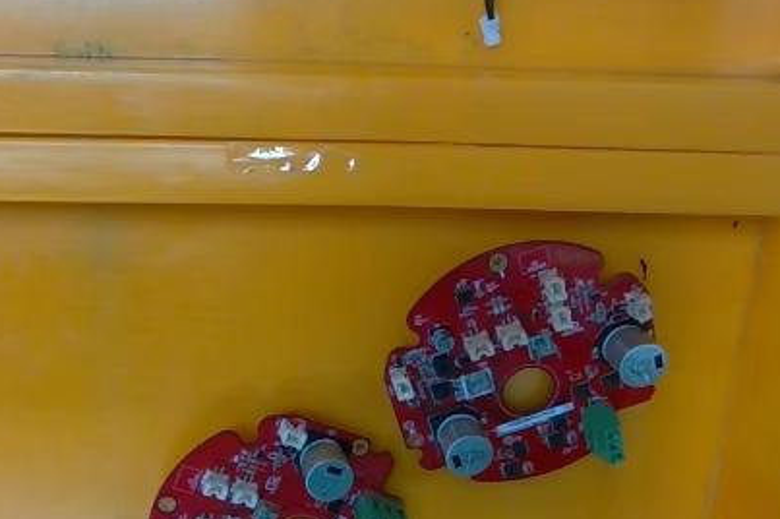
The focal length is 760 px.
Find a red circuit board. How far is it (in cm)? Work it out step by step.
Position in the image: (556, 308)
Endpoints: (391, 401), (650, 321)
Span in pixels = √((650 − 391)² + (401 − 321)²) = 271 px
Physical span ≈ 8.8 cm
Distance from the camera = focal length × physical span / span in pixels = 760 × 8.8 / 271 = 24.7 cm
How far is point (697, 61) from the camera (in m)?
0.24
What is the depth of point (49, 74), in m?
0.18
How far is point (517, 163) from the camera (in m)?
0.18
